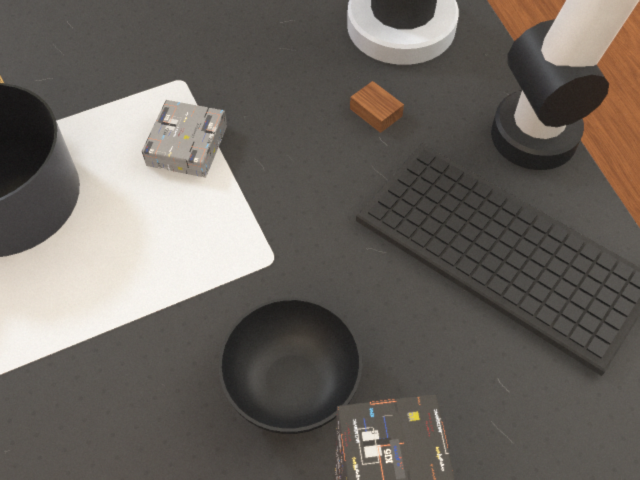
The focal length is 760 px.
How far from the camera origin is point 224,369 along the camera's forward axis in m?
0.714

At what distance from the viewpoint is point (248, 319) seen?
29.04 inches

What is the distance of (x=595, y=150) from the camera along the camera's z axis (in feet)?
6.664

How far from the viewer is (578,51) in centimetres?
75.6

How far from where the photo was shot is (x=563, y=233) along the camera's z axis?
818mm

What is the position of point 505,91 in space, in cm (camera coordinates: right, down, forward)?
(23.2, -18.6, 94.9)

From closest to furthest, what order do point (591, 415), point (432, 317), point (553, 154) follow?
point (591, 415)
point (432, 317)
point (553, 154)

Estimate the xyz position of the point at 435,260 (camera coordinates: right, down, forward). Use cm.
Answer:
(12.3, 2.2, 80.4)

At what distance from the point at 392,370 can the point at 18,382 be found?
37.1cm

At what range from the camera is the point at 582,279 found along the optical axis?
2.595 feet

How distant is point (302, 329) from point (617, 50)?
1.835 m

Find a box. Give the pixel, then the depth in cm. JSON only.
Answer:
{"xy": [185, 138], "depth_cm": 87.4}

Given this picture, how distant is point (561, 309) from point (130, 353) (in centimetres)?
44.0

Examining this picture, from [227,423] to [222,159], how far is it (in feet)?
1.049

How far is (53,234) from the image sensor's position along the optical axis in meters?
0.840

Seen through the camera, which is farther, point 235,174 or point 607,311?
point 235,174

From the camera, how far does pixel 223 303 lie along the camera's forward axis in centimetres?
79.5

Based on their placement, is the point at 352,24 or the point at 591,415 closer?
the point at 591,415
